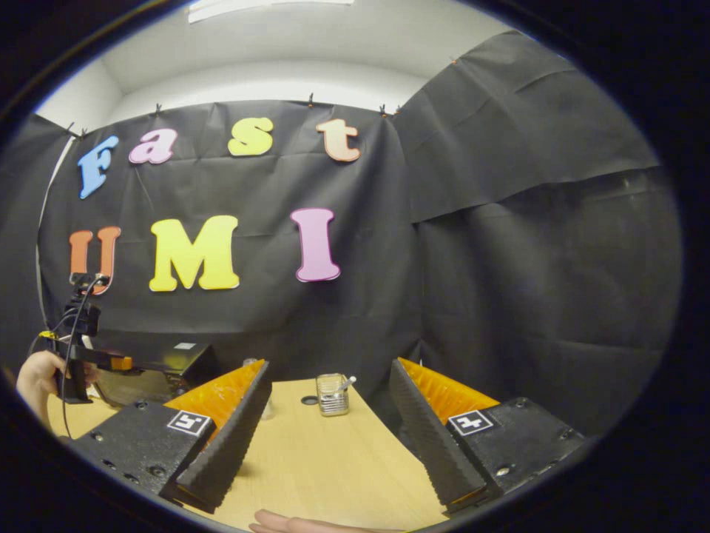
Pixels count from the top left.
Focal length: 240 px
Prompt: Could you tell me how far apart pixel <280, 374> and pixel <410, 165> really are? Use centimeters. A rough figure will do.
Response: 114 cm

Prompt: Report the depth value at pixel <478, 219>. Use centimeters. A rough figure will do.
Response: 66 cm

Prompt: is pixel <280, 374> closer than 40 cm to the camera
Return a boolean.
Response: false

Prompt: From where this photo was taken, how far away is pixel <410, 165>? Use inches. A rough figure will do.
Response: 39 in

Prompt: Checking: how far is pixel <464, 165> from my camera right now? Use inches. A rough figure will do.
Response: 27 in

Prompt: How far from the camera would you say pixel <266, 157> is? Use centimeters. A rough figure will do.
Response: 87 cm

